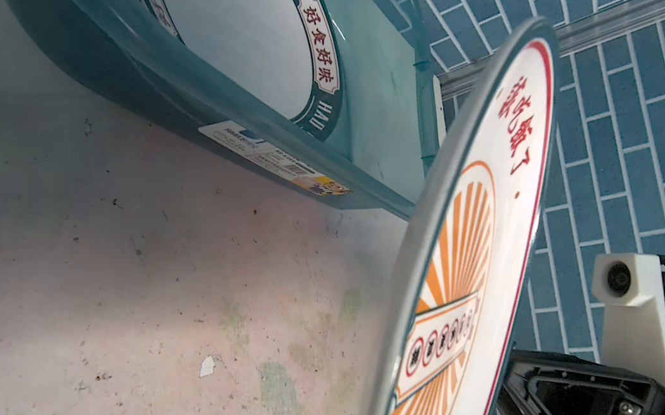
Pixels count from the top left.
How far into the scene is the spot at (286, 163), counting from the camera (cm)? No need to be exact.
Maybe 28 cm.
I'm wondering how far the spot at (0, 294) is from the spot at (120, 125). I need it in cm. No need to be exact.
Around 10 cm, point to point.
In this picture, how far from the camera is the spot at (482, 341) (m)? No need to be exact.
It's roughly 0.18 m from the lens.
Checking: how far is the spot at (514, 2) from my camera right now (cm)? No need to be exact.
The camera is 65 cm from the spot at (514, 2).
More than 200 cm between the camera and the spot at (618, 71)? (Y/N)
N.
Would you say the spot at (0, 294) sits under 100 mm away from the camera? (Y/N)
N.
